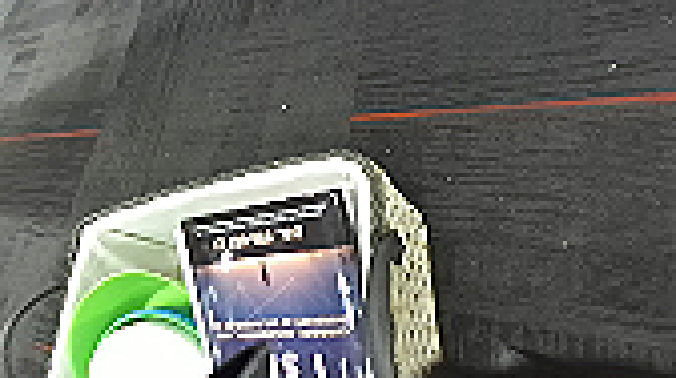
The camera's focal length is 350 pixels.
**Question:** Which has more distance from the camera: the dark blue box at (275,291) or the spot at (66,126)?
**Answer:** the spot at (66,126)

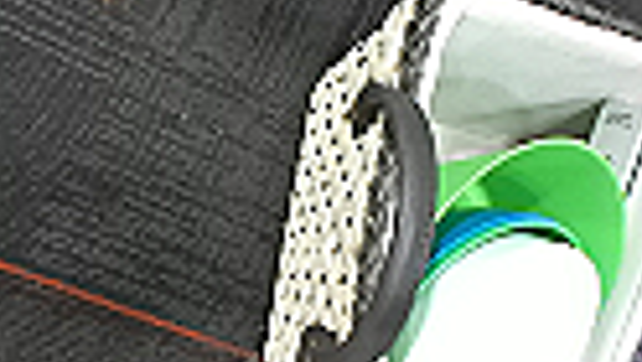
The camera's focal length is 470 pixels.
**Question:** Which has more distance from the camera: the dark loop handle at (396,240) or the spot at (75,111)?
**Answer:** the spot at (75,111)

